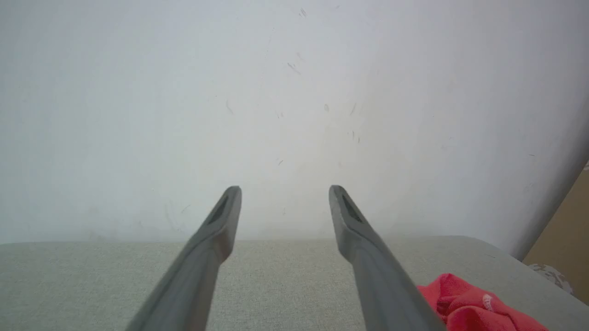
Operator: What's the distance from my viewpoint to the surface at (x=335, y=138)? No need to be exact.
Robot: Approximately 20 inches.
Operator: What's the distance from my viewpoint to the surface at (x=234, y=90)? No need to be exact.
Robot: Approximately 17 inches.
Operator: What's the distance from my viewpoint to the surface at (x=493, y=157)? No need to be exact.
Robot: Approximately 25 inches.
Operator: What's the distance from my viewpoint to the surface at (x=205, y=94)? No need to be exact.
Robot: Approximately 16 inches.
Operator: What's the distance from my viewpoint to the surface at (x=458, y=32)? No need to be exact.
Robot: Approximately 19 inches.
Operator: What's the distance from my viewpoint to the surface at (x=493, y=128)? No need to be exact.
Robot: Approximately 24 inches.
